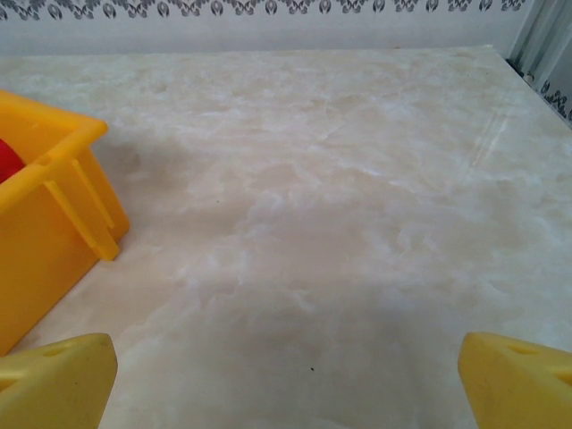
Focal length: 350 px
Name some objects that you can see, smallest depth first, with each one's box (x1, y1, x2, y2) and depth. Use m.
- yellow plastic bin: [0, 90, 129, 356], 0.172 m
- red object: [0, 139, 25, 183], 0.219 m

